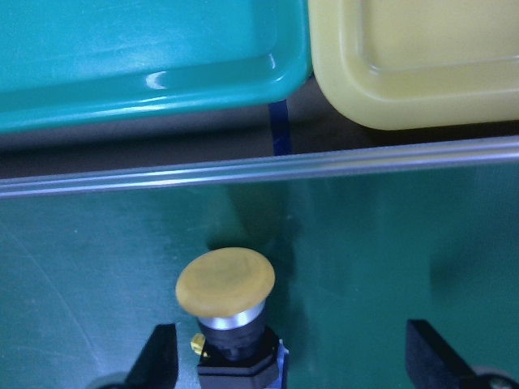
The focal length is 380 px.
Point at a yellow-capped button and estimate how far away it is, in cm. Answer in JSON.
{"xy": [228, 279], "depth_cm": 14.5}
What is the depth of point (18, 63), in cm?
21.2
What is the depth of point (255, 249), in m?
0.16
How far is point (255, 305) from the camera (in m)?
0.14
